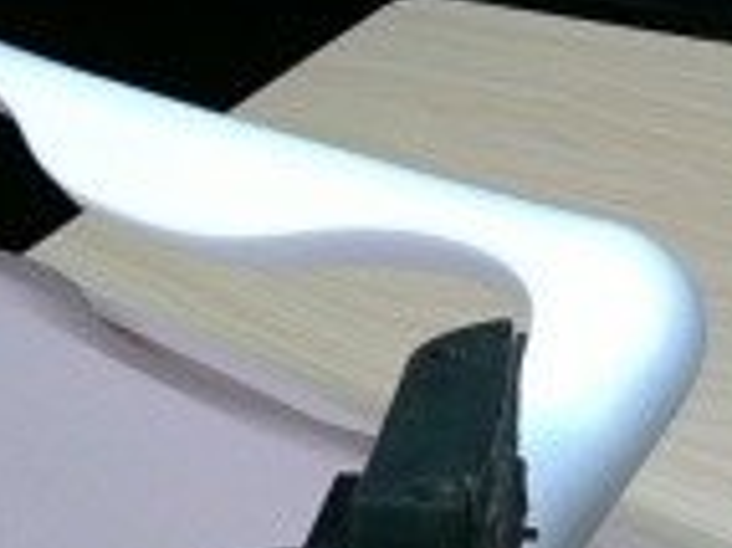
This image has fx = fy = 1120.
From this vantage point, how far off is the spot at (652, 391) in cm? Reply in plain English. Estimated at 12.9 centimeters.
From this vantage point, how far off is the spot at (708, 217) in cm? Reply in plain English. Estimated at 47.5 centimeters.
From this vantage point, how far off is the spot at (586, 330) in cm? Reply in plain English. Estimated at 13.3 centimeters.
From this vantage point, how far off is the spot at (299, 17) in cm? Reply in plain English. Estimated at 135.2 centimeters.
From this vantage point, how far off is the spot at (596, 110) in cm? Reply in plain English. Estimated at 57.1 centimeters.
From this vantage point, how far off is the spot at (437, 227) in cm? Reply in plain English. Estimated at 17.2 centimeters.
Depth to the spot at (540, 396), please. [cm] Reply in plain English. It's 12.5 centimeters away.
